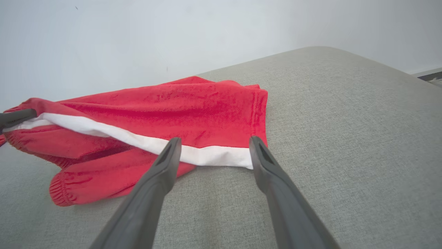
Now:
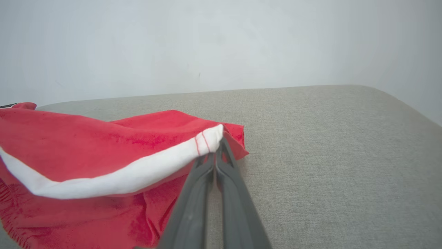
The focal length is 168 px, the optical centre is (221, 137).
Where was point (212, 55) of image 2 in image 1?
[175, 46]
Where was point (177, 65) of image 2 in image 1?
[144, 63]
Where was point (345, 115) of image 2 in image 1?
[294, 69]
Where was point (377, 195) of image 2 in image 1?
[318, 117]
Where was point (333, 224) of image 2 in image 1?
[283, 144]
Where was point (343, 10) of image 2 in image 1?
out of view
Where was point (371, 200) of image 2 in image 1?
[313, 121]
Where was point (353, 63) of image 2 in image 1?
[304, 30]
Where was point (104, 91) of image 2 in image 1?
hidden
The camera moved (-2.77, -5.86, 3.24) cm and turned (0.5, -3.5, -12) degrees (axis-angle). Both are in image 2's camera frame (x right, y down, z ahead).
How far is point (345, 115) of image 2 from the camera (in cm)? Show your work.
Same point in image 1: (294, 69)
Lens distortion: small
Corrected for the turn = (294, 69) rotated by (-0.5, 3.5, 12) degrees = (319, 87)
Parallax in y = 87 - 115 = -28 px
Pixels from centre = 87 - 137 = -50 px
Depth = (focal length * move down - pixels from centre * move ahead) / parallax = (168 * (-5.86) - (-50) * 3.24) / (-28) = (-984.48 - (-162)) / (-28) = -822.48 / (-28) = 29.4 cm
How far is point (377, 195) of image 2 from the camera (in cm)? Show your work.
Same point in image 1: (318, 117)
Lens distortion: too large to triangulate
Depth by eye ≈ 17.3 cm
